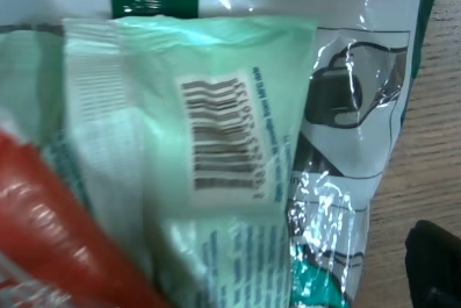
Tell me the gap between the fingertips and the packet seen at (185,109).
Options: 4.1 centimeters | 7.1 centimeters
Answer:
4.1 centimeters
